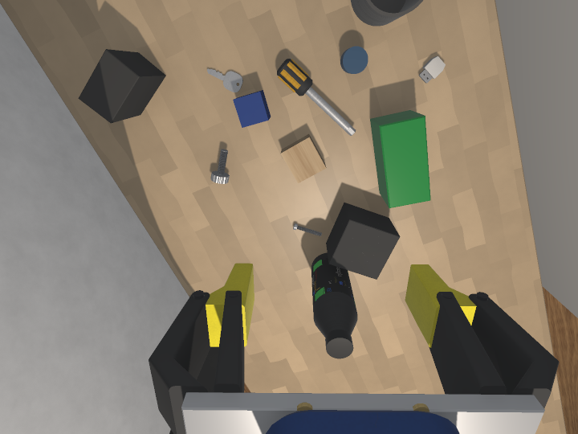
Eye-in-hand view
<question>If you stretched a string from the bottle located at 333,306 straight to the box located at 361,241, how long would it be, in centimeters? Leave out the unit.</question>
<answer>9.1</answer>
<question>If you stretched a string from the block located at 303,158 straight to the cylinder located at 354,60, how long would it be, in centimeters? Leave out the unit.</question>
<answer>12.6</answer>
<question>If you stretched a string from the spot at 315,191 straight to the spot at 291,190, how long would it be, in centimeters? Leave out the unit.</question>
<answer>3.5</answer>
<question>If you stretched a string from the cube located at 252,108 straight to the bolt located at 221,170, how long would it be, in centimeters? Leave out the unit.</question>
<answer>9.5</answer>
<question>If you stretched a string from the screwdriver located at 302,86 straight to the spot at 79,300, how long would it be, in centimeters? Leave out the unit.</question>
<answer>62.5</answer>
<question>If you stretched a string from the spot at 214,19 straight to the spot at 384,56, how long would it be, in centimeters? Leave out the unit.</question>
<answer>20.5</answer>
